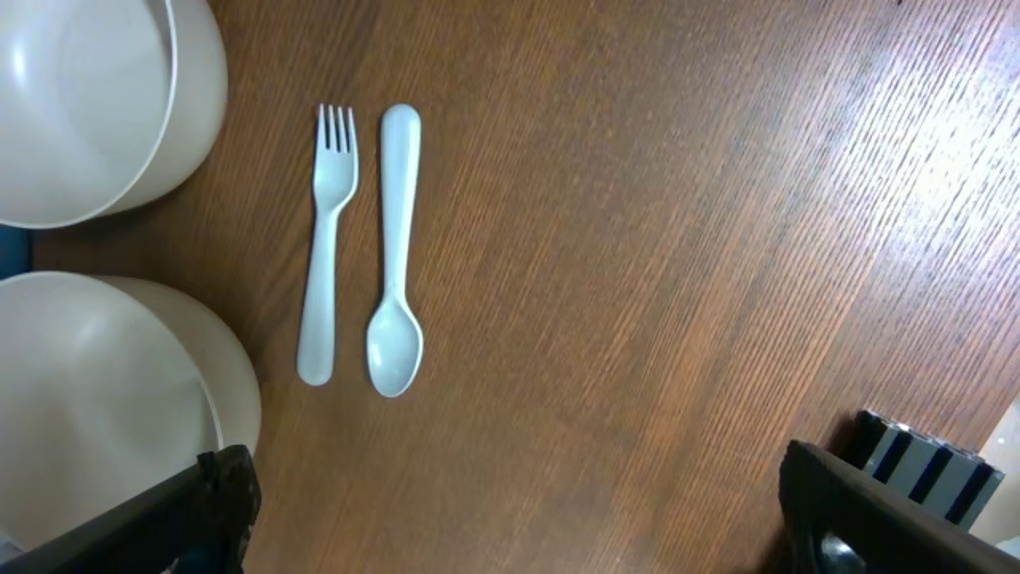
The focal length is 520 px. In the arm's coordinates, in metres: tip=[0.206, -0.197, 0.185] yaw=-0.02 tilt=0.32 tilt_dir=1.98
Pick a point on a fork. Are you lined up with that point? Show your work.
Fork: pixel (335, 182)
Going straight down, the gripper lands at: (555, 298)
Offset right in the picture ≈ -0.123 m
Offset up in the picture ≈ 0.064 m
Picture right, in the arm's axes = (cos(yaw), sin(yaw)) = (cos(-0.02), sin(-0.02)) = (1.000, -0.020)
Picture up, in the arm's axes = (-sin(yaw), cos(yaw)) = (0.020, 1.000)
Move = offset right × picture right + offset up × picture up = -0.123 × (1.000, -0.020) + 0.064 × (0.020, 1.000) = (-0.122, 0.066) m
Goal = tip + move = (0.206, -0.197) + (-0.122, 0.066) = (0.084, -0.131) m
Distance to move = √((-0.122)² + 0.066²) = 0.139 m
Lined up (within 0.02 m)? 0.139 ≥ 0.02, so no
